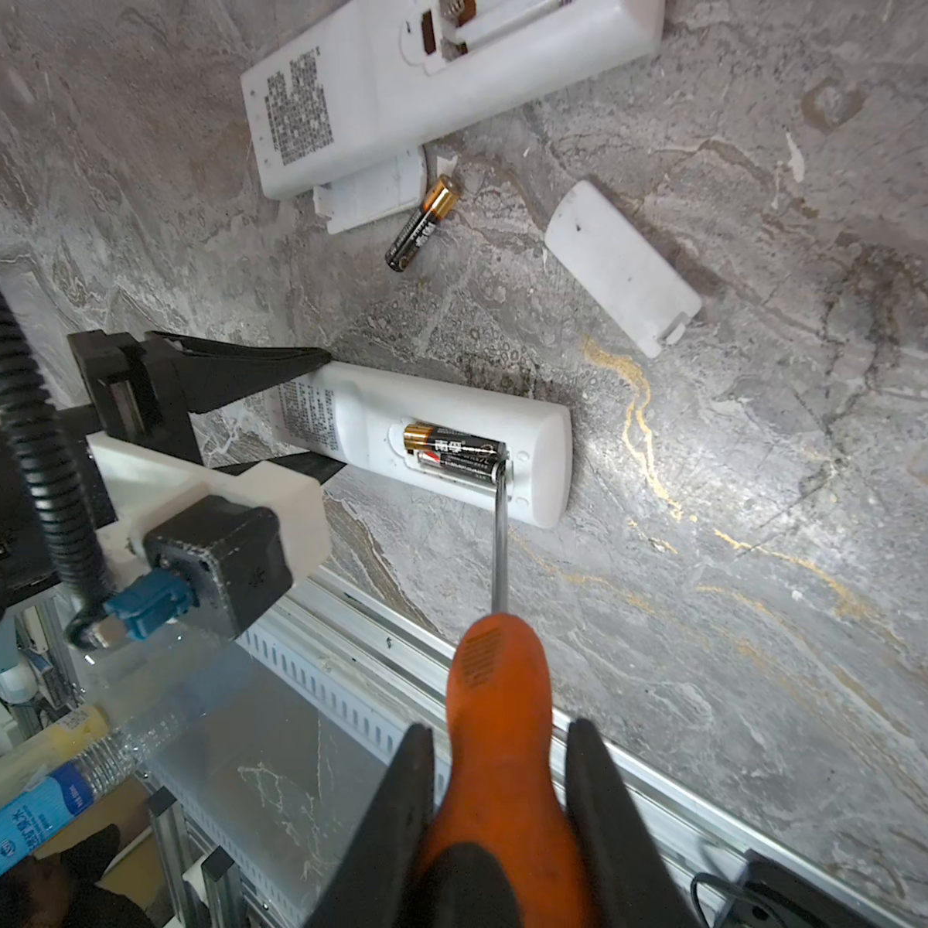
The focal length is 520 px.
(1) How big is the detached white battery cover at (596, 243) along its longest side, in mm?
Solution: I'd say 61 mm.
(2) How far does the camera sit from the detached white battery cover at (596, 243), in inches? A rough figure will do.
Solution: Depth: 7 in.
